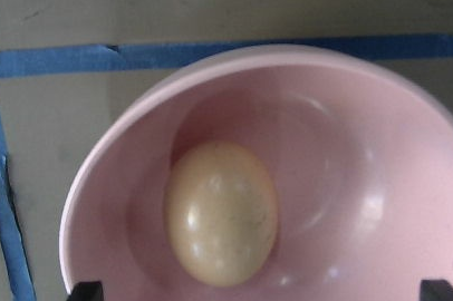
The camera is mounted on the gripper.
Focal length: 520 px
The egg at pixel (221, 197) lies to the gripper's left.
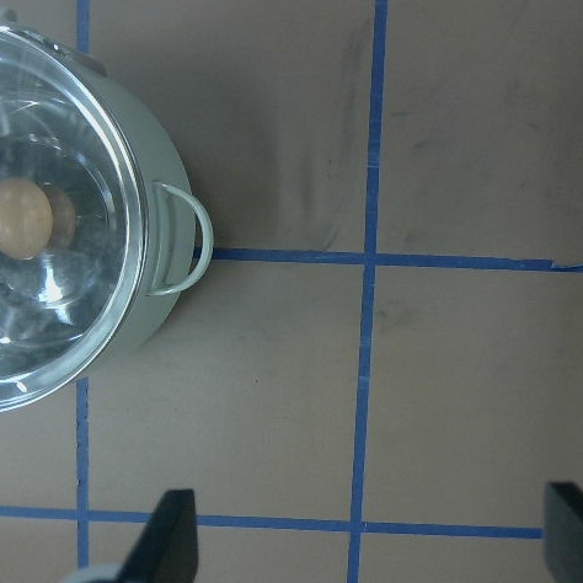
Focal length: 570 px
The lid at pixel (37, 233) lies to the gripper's left.
